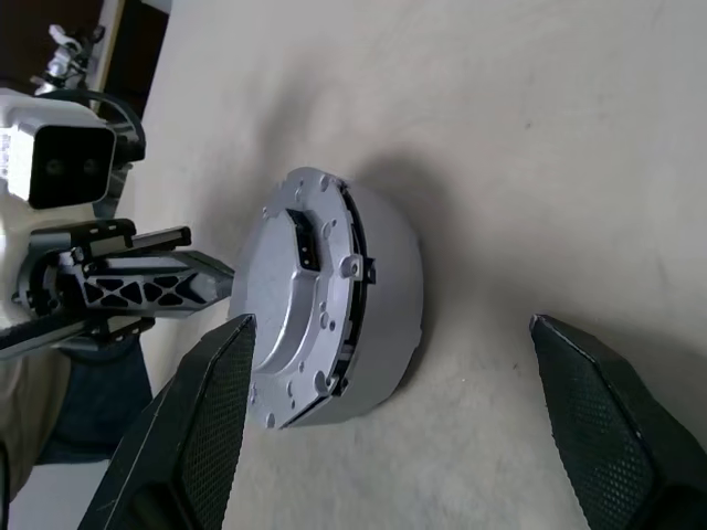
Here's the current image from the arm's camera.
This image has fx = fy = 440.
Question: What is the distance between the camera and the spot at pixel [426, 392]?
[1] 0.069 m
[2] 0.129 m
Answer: 2

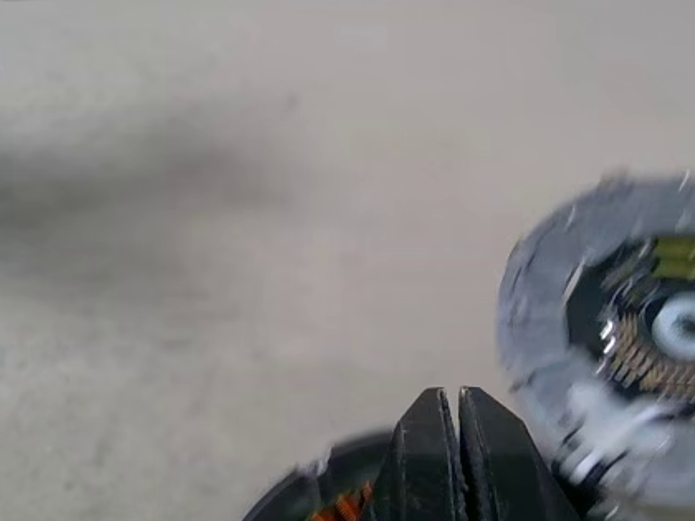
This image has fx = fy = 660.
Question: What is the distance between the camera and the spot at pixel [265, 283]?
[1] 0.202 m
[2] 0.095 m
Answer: 1

